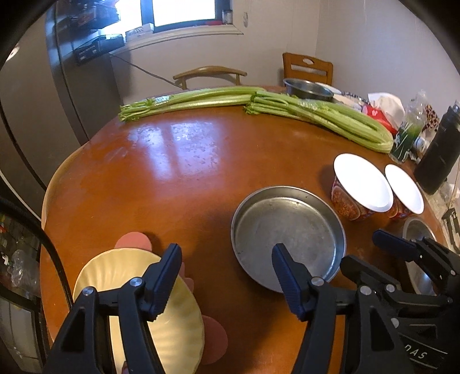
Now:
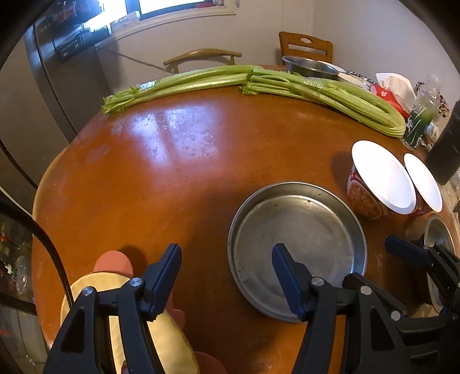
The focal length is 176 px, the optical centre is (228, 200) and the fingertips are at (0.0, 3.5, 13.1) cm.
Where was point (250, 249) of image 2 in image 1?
[248, 237]
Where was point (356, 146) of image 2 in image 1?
[338, 157]
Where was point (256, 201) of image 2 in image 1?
[254, 201]
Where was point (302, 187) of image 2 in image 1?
[291, 191]
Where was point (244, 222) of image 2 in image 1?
[244, 216]
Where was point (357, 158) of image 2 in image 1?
[338, 168]
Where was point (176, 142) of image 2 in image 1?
[188, 151]
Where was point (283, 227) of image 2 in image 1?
[276, 222]
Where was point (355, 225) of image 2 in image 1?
[336, 223]
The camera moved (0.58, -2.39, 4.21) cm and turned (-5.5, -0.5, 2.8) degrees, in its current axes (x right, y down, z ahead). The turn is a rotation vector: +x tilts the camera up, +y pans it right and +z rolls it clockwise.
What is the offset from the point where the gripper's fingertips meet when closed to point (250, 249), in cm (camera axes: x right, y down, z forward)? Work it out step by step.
Same point in image 1: (248, 237)
Lens distortion: small
Corrected for the turn = (248, 237) rotated by (5.5, 0.5, -2.8) degrees = (251, 219)
Parallax in y = 219 - 249 = -30 px
Pixels from centre = 219 - 200 = 19 px
Depth = (focal length · move down - pixels from centre · move ahead) / parallax = (176 · (-2.39) - 19 · 4.21) / (-30) = (-420.64 - 79.99) / (-30) = -500.63 / (-30) = 16.7 cm
Right of the camera ≈ 2.2 cm
Down from the camera ≈ 4.8 cm
From the fingertips = (right, down, depth) - fingertips = (2.2, 4.8, 16.7) - (0.0, 3.5, 13.1) = (2.2, 1.3, 3.6) cm
Would closing now pinch that exact spot? no
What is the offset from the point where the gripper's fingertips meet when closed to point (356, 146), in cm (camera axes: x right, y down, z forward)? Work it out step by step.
Same point in image 1: (338, 157)
Lens distortion: too large to triangulate
Estimated depth ≈ 16.3 cm
Right of the camera ≈ 15.4 cm
Down from the camera ≈ -6.6 cm
From the fingertips = (right, down, depth) - fingertips = (15.4, -6.6, 16.3) - (0.0, 3.5, 13.1) = (15.4, -10.1, 3.2) cm
Would closing now pinch that exact spot? no
